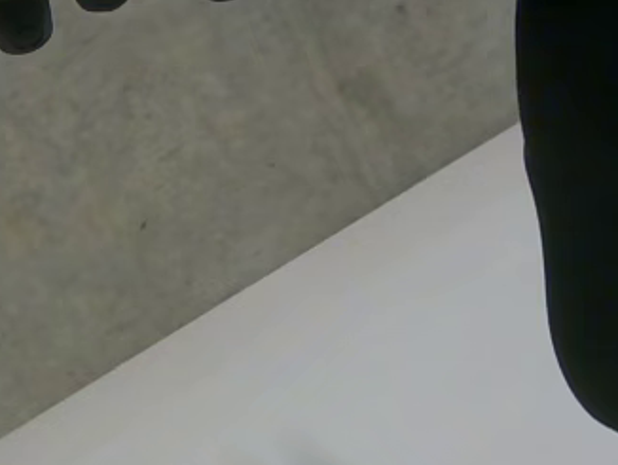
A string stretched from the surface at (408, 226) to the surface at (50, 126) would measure 0.317m.
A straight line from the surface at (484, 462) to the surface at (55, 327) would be 0.467m long.
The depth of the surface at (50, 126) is 0.635m.
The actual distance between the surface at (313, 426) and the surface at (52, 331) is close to 0.354m.
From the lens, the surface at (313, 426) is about 0.390m away.
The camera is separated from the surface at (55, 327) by 0.655m.
